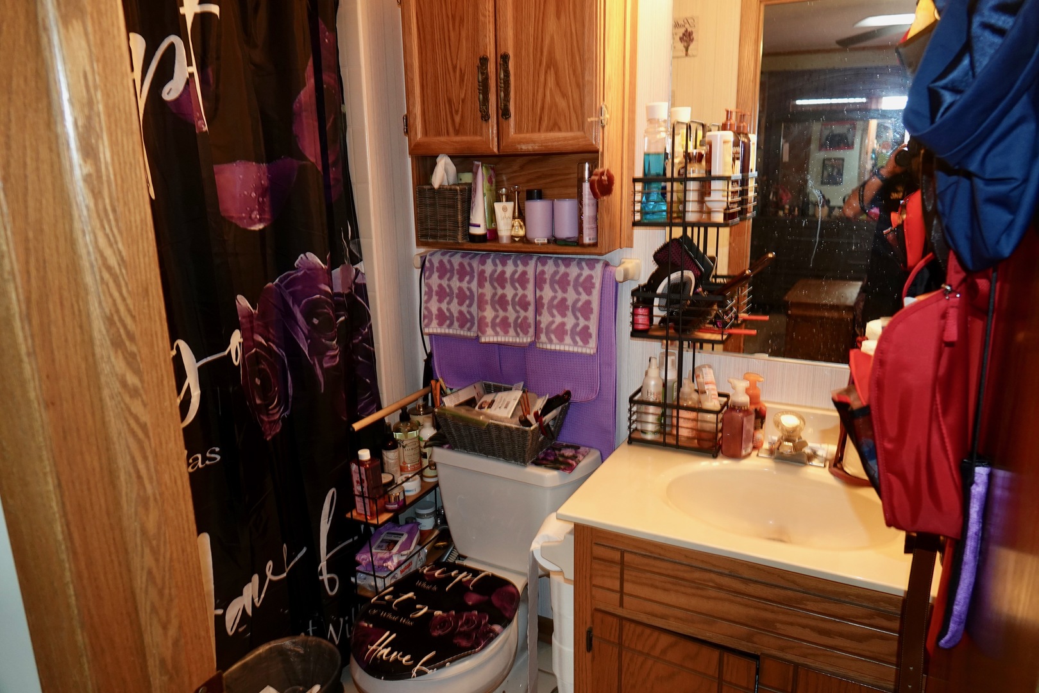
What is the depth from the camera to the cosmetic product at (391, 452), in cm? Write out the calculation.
Edges: (387, 423), (389, 473)
Real size parallel to the image plane ≈ 14.5 cm
Size in pixels = √((389 - 387)² + (473 - 423)²) = 50 px
Focal length ≈ 690 px
Distance from the camera = focal length × real size / size in pixels = 690 × 14.5 / 50 = 200.1 cm
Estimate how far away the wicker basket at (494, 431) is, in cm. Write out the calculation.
Edges: (437, 408), (558, 435)
Real size parallel to the image plane ≈ 33.7 cm
Size in pixels = √((558 - 437)² + (435 - 408)²) = 124 px
Distance from the camera = focal length × real size / size in pixels = 690 × 33.7 / 124 = 187.5 cm
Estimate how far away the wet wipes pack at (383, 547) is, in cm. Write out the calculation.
Edges: (363, 570), (416, 522)
Real size parallel to the image plane ≈ 20.5 cm
Size in pixels = √((416 - 363)² + (570 - 522)²) = 72 px
Distance from the camera = focal length × real size / size in pixels = 690 × 20.5 / 72 = 196.5 cm
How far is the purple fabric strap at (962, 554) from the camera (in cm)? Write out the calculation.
Edges: (984, 461), (949, 648)
Real size parallel to the image plane ≈ 17.9 cm
Size in pixels = √((984 - 949)² + (648 - 461)²) = 190 px
Distance from the camera = focal length × real size / size in pixels = 690 × 17.9 / 190 = 65.0 cm
